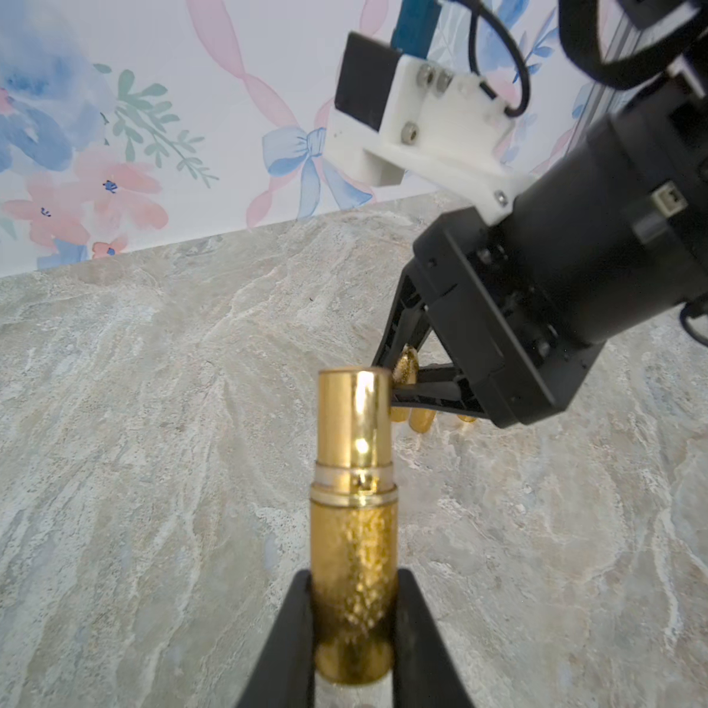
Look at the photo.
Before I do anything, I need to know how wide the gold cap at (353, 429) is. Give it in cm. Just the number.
1.5

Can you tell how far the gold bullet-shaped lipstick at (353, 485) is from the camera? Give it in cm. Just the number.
7.8

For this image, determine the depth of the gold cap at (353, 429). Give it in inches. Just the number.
3.1

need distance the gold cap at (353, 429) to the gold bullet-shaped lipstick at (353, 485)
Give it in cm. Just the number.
1.0

